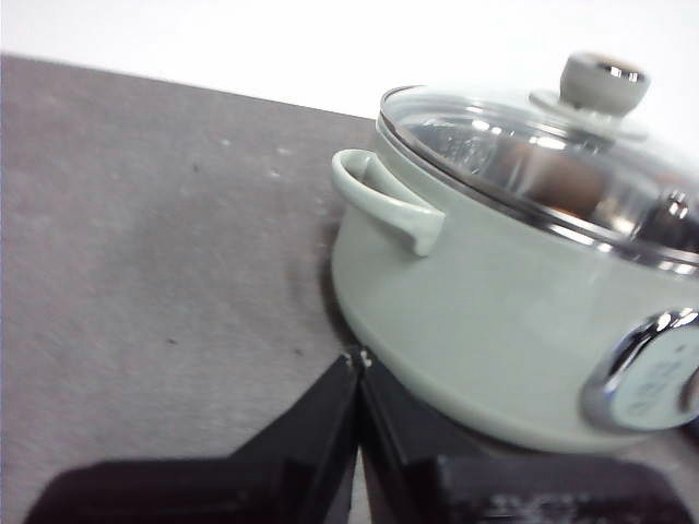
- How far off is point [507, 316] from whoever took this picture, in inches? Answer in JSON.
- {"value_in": 9.0}
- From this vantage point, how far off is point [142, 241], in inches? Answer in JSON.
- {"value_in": 14.3}
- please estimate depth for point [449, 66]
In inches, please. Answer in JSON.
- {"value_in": 30.4}
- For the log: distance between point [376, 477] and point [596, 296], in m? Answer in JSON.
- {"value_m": 0.155}
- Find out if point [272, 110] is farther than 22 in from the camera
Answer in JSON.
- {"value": true}
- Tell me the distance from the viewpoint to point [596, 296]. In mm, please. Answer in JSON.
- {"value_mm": 213}
